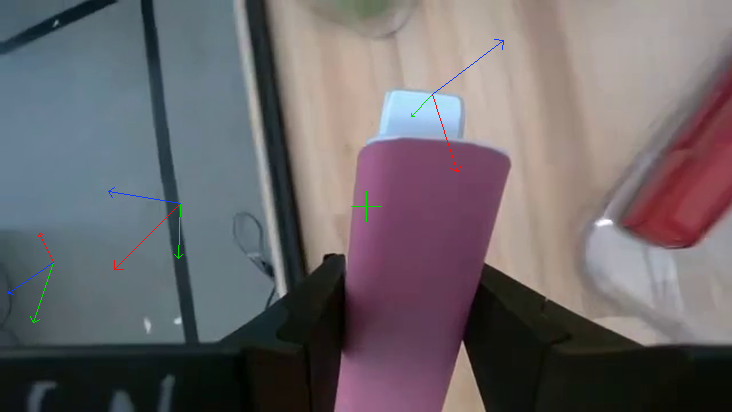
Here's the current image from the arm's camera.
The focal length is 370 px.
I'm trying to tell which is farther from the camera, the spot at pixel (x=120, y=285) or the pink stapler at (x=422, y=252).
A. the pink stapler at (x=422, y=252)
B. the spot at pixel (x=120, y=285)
B
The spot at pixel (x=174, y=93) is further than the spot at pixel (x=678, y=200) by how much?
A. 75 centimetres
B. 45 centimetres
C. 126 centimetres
C
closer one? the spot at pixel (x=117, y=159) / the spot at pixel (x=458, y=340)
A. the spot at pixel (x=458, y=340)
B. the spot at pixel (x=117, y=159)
A
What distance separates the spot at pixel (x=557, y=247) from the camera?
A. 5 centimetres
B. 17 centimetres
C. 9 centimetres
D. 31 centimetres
D
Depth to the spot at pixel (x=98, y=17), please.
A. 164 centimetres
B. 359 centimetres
A
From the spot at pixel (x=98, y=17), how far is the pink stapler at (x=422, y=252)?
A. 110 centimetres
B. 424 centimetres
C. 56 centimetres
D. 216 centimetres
D
